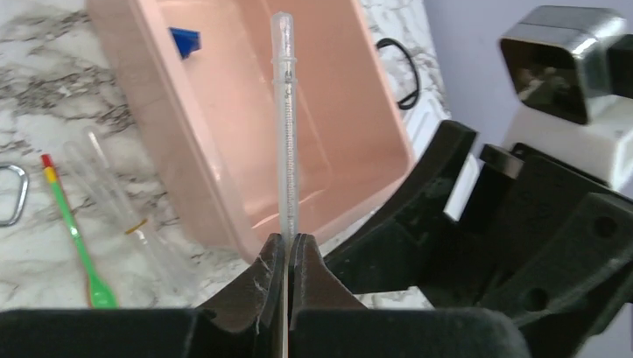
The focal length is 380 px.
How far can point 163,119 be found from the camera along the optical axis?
282mm

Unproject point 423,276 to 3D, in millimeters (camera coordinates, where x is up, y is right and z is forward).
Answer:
(-56, 62, 218)

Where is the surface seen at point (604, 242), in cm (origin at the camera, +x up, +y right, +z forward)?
(-2.1, 9.8, 12.8)

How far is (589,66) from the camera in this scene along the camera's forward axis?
0.15 meters

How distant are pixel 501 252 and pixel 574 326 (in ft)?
0.14

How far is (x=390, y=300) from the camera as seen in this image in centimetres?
53.0

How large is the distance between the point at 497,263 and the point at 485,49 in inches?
25.78

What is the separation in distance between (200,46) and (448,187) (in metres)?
0.28

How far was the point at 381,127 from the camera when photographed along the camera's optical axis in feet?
1.25

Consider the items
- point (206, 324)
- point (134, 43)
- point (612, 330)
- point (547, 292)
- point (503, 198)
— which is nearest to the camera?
point (206, 324)

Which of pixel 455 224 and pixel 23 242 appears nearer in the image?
pixel 455 224

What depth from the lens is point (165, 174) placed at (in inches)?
13.51

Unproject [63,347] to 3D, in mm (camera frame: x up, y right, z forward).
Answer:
(-14, -21, 31)

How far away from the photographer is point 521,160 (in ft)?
0.59

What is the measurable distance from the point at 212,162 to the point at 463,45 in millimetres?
674

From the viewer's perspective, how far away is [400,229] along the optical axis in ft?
0.64

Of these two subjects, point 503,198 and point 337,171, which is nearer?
point 503,198

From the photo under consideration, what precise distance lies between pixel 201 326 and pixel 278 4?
1.418 ft

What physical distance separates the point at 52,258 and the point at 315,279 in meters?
0.28

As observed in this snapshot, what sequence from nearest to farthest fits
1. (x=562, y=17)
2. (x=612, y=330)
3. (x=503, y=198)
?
(x=562, y=17) < (x=503, y=198) < (x=612, y=330)

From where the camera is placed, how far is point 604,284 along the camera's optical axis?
0.13 metres

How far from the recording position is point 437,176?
0.624 ft
